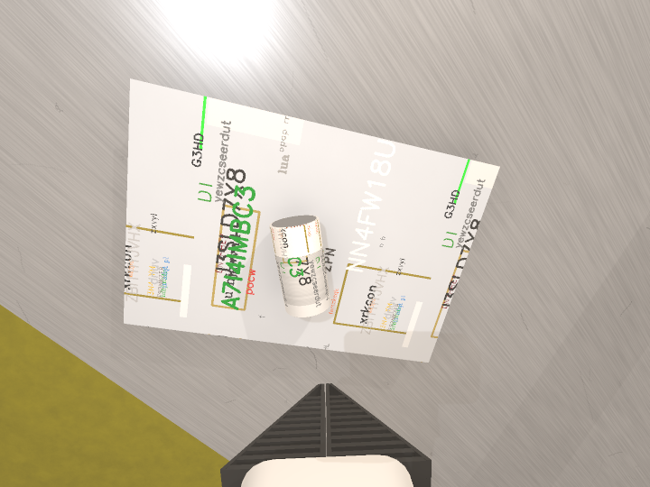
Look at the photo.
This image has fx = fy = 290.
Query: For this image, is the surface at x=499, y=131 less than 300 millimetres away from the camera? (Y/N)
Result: Y
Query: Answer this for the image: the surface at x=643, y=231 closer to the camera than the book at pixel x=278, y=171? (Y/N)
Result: N
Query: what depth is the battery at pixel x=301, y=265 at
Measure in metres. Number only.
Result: 0.146
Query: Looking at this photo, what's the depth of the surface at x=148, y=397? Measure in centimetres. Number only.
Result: 21.4
